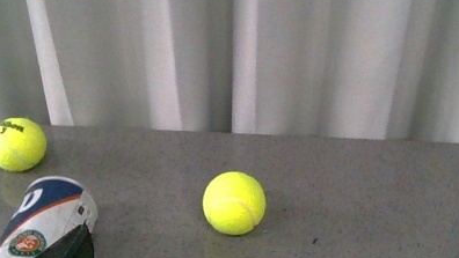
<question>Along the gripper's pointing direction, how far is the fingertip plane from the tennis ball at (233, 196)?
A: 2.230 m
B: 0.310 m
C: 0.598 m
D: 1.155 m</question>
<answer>B</answer>
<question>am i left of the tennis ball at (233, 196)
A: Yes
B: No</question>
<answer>B</answer>
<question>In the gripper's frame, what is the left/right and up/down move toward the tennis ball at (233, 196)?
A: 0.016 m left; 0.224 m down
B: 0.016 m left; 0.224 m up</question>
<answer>A</answer>
